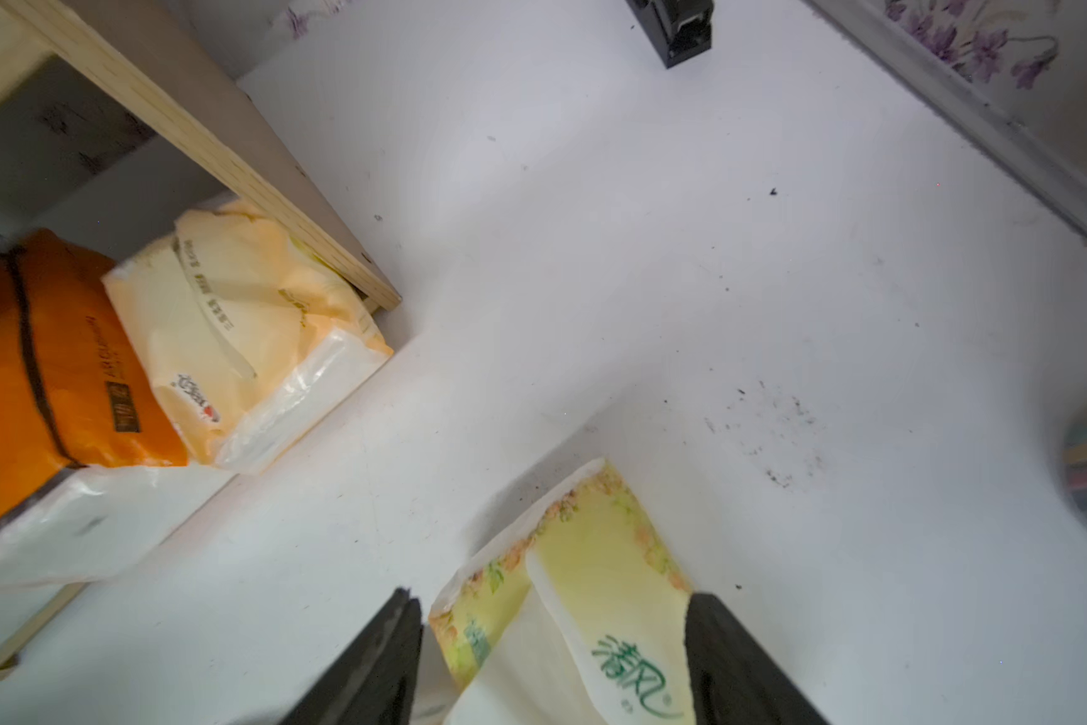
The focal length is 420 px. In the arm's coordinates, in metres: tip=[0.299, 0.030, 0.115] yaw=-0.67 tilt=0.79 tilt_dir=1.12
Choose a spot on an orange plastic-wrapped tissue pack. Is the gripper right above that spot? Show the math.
Orange plastic-wrapped tissue pack: pixel (48, 407)
Spot straight below the gripper: (579, 581)
Gap right in the picture ≈ -0.221 m
Gap up in the picture ≈ 0.058 m
Picture right, in the arm's axes = (cos(yaw), sin(yaw)) = (cos(-0.67), sin(-0.67)) = (0.784, -0.621)
Picture up, in the arm's axes = (-sin(yaw), cos(yaw)) = (0.621, 0.784)
Move = gap right × picture right + gap up × picture up = -0.221 × (0.784, -0.621) + 0.058 × (0.621, 0.784) = (-0.137, 0.183) m
Goal = tip + move = (0.299, 0.030) + (-0.137, 0.183) = (0.162, 0.213) m
Distance to move = √((-0.137)² + 0.183²) = 0.229 m
Lined up (within 0.02 m)? 0.229 ≥ 0.02, so no
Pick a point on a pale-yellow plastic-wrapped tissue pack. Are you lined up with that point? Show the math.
Pale-yellow plastic-wrapped tissue pack: pixel (253, 334)
Spot straight below the gripper: (579, 581)
Gap right in the picture ≈ -0.150 m
Gap up in the picture ≈ 0.094 m
Picture right, in the arm's axes = (cos(yaw), sin(yaw)) = (cos(-0.67), sin(-0.67)) = (0.784, -0.621)
Picture up, in the arm's axes = (-sin(yaw), cos(yaw)) = (0.621, 0.784)
Move = gap right × picture right + gap up × picture up = -0.150 × (0.784, -0.621) + 0.094 × (0.621, 0.784) = (-0.059, 0.167) m
Goal = tip + move = (0.299, 0.030) + (-0.059, 0.167) = (0.240, 0.197) m
Distance to move = √((-0.059)² + 0.167²) = 0.177 m
Lined up (within 0.02 m)? 0.177 ≥ 0.02, so no
